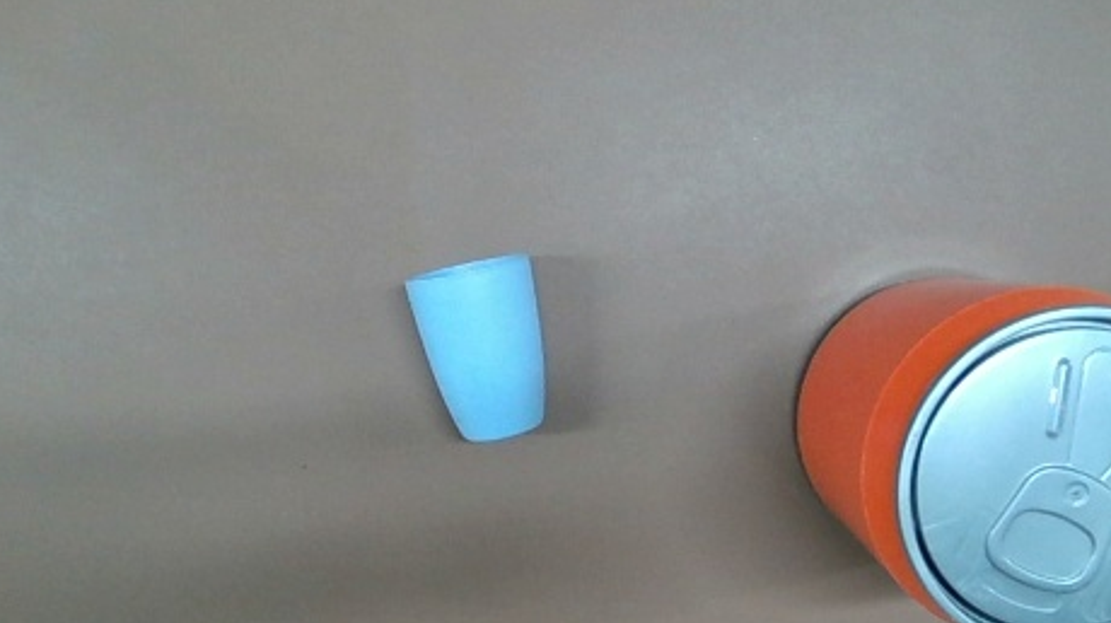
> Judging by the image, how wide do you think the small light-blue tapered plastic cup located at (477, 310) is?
Probably around 6.9cm.
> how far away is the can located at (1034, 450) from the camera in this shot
Its depth is about 42.4cm.
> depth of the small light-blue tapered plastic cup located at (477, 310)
Estimated at 56.5cm.
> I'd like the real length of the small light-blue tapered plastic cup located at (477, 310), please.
It's 11.1cm long.
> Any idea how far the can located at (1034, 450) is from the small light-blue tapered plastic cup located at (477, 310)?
Looks like 31.9cm.
